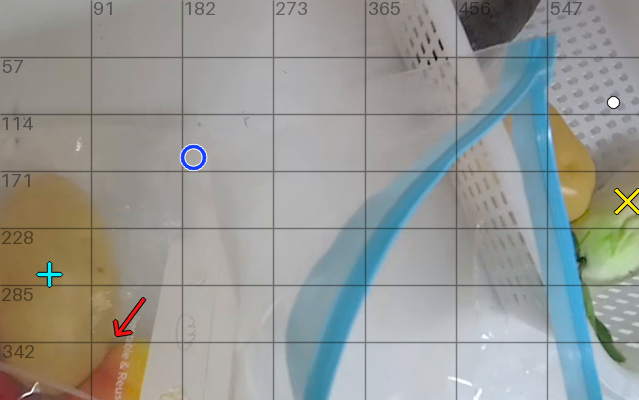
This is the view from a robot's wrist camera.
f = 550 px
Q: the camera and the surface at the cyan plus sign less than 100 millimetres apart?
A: nope
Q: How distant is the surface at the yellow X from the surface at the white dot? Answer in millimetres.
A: About 111 millimetres.
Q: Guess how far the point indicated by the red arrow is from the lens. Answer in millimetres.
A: Around 258 millimetres.
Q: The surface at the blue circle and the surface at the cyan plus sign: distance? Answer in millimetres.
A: Best guess: 107 millimetres.
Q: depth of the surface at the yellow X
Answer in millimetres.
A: It's about 329 millimetres away.
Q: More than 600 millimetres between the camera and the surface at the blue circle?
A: nope
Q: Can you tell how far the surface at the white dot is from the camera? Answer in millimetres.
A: 408 millimetres.
